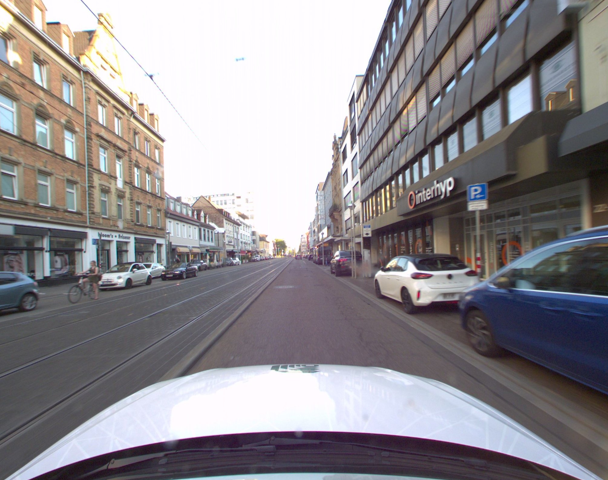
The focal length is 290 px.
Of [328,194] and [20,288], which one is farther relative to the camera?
[328,194]

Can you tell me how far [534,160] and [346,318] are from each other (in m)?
5.35

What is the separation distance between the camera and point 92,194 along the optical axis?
2276 centimetres

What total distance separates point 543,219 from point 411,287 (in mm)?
6578

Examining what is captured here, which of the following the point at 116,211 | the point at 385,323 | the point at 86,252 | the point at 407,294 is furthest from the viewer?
the point at 116,211

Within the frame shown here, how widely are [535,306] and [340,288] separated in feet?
32.2

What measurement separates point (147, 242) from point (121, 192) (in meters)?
6.26

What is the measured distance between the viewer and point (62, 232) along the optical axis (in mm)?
19516

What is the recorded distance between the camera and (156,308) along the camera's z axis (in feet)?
27.9

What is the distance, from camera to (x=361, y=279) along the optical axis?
16.7 metres

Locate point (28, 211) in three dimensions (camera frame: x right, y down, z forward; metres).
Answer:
(-16.98, -1.70, 17.36)

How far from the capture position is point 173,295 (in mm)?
11315

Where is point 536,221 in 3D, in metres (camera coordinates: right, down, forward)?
(8.00, -0.61, 10.57)

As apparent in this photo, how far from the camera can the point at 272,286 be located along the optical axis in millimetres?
14297

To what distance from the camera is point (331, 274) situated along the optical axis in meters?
22.7

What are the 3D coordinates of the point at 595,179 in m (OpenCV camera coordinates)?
(6.52, -1.32, 6.96)

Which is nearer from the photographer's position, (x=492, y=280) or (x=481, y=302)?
(x=492, y=280)

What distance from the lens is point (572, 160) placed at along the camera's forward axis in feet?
21.3

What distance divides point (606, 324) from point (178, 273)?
22672mm

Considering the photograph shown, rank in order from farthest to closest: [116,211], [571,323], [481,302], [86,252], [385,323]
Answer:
[116,211], [86,252], [385,323], [481,302], [571,323]

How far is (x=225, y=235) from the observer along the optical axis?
6613cm

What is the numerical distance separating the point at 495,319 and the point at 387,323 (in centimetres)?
264

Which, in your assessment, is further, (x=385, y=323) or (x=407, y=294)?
(x=407, y=294)
